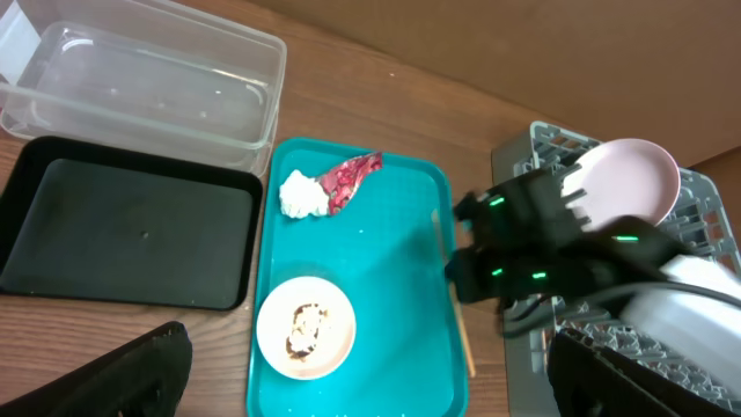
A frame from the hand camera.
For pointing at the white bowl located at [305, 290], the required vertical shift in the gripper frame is down.
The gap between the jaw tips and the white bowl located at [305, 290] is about 40.2cm.
